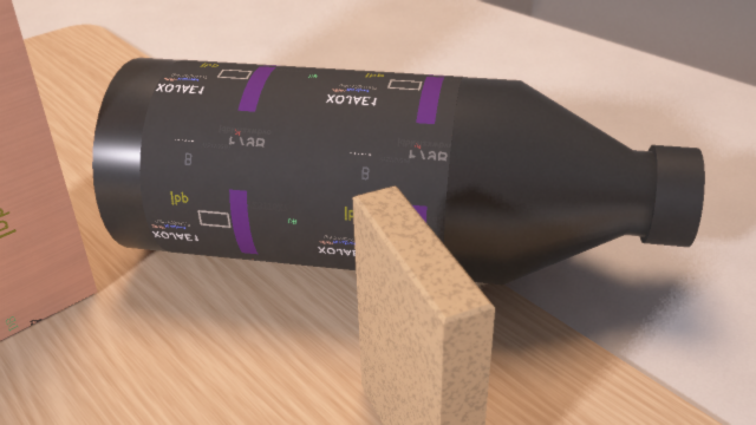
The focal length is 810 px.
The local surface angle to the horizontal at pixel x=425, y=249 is 0°.
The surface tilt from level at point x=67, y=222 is 90°.
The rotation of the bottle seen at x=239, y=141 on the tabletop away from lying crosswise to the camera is 10°.
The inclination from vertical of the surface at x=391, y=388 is 0°.
